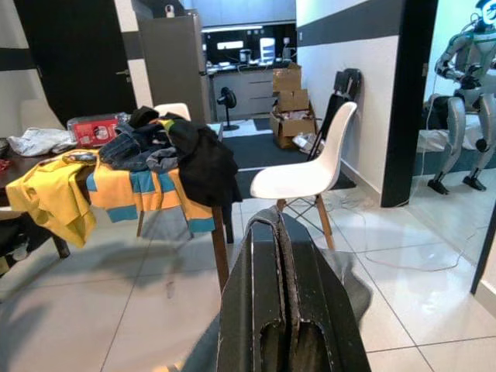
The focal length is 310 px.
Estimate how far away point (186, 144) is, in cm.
97.4
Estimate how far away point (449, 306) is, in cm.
114.3
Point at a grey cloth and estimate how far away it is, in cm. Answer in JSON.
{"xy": [163, 160], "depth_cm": 95.2}
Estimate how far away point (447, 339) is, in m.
1.028
